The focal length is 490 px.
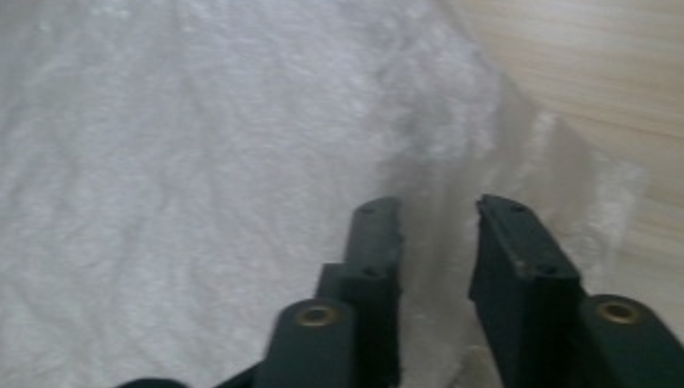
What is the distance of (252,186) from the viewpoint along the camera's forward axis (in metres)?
0.18

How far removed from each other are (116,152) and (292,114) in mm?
73

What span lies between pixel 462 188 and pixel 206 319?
0.09m

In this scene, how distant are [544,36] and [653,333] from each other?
156 mm

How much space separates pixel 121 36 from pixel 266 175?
0.393 feet

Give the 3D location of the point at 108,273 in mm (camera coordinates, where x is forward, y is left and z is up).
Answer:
(173, 79, -27)

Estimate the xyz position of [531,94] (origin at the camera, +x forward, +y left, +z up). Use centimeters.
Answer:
(17.3, -7.0, 3.7)

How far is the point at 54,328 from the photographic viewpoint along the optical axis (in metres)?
0.16

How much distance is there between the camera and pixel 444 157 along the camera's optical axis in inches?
6.46

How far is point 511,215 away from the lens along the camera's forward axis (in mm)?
92

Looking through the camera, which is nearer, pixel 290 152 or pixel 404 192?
pixel 404 192

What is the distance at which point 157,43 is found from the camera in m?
0.23

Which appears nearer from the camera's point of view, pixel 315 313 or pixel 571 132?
pixel 315 313

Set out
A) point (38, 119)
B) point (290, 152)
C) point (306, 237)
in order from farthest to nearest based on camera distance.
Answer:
1. point (38, 119)
2. point (290, 152)
3. point (306, 237)

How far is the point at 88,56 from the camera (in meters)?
0.24

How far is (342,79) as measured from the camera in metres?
0.19

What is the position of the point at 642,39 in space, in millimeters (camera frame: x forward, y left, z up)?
(175, -116, 60)

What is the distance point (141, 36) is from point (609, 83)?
0.21 metres

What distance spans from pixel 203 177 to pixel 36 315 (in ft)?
0.23

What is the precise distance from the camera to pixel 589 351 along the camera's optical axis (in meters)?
0.06

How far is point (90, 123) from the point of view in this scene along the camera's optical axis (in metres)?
0.22

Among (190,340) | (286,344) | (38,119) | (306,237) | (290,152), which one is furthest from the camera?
(38,119)

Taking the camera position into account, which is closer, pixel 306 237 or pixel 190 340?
pixel 190 340
